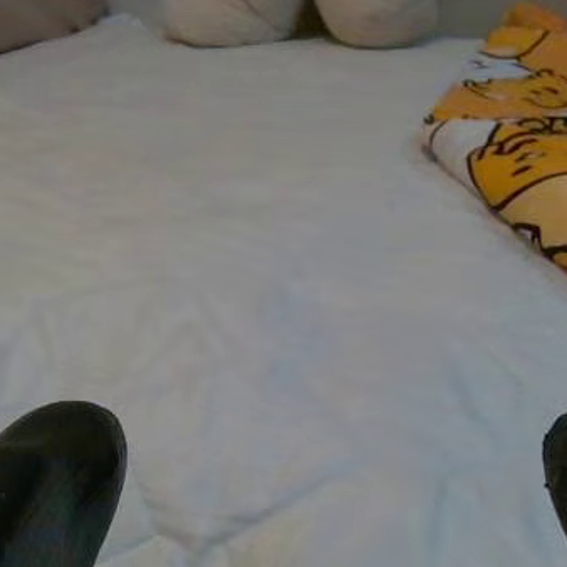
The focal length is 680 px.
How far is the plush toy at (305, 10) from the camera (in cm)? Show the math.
True size ≈ 44.2 cm
Endpoints: (163, 10), (436, 10)
Size in the image = 436 - 163 = 273 px
Distance = focal length × true size / size in the image = 680 × 44.2 / 273 = 110.1 cm
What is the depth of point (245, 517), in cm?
31.2
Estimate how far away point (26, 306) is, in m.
0.455
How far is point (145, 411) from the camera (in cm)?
36.8
